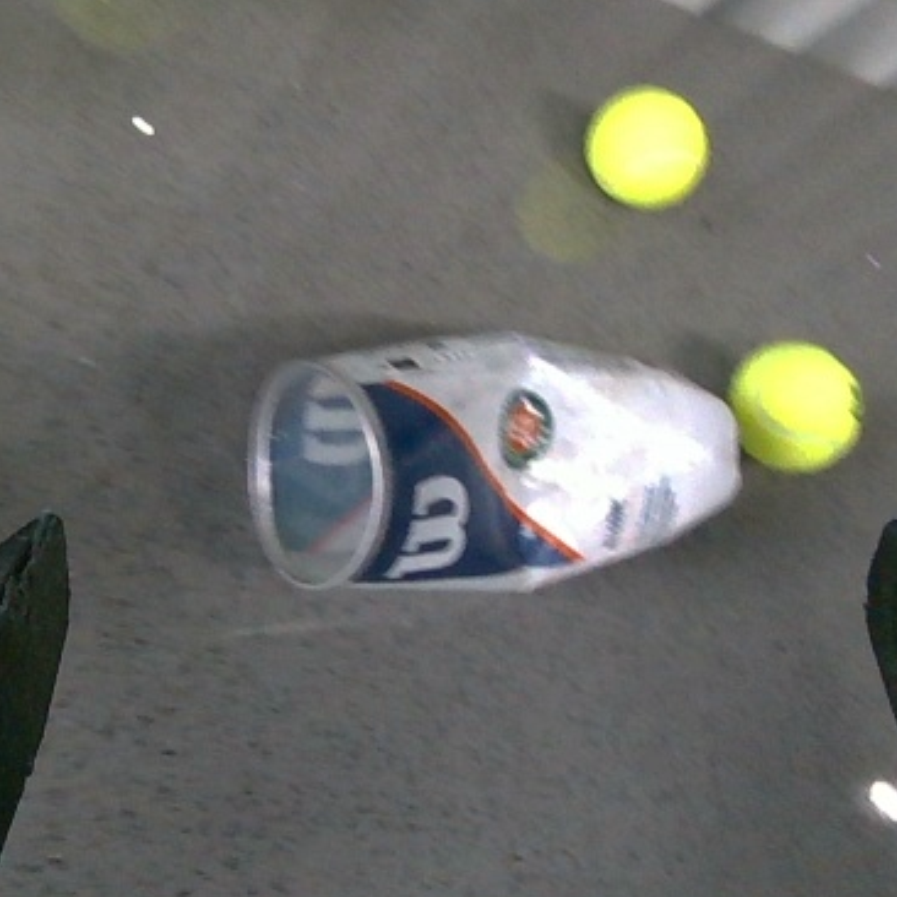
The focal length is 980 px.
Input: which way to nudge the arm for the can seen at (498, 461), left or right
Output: right
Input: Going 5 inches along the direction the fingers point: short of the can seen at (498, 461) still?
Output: yes
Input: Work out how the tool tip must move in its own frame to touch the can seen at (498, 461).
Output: 1.5 inches right, then 5.3 inches down, then 8.0 inches forward
